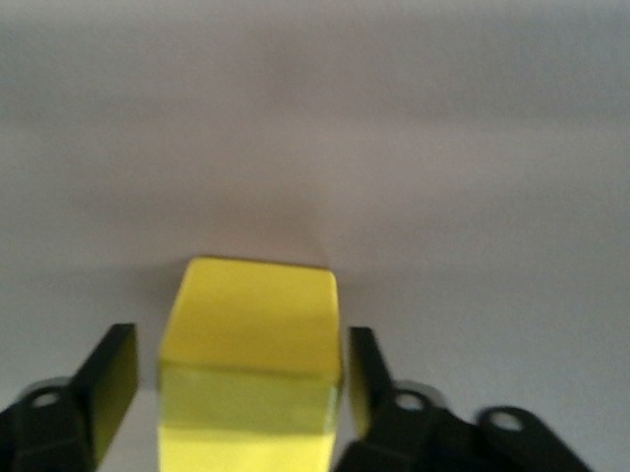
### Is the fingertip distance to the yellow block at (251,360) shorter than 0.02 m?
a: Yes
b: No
b

